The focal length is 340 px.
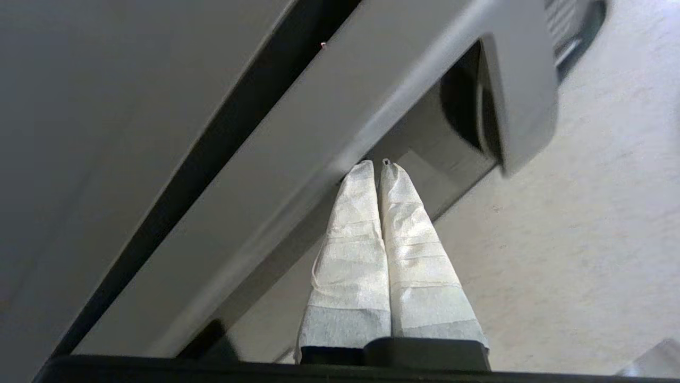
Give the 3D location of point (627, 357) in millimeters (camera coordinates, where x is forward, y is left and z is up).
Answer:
(291, -245, -141)

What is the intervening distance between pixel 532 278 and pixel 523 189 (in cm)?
8.6

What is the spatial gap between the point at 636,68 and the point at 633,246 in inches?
6.27

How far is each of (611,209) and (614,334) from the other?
0.11 meters

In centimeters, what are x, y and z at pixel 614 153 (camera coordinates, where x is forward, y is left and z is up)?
(30.7, -24.7, 3.5)

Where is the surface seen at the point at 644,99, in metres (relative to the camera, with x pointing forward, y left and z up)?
(0.301, -0.269, 0.082)

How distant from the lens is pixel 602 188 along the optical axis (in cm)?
30.8

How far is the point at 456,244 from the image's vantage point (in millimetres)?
355

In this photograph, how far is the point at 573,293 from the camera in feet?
1.02

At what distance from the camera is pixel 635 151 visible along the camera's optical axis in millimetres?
301

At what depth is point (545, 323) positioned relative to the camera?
1.040 feet

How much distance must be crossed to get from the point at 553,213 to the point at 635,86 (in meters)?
0.13

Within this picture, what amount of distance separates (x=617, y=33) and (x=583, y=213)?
0.555 feet

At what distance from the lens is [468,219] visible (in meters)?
0.35

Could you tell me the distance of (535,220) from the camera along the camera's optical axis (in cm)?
32.8

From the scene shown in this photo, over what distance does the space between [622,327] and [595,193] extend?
118 mm

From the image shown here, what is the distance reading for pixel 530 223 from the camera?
329 mm

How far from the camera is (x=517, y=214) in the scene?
0.34 meters
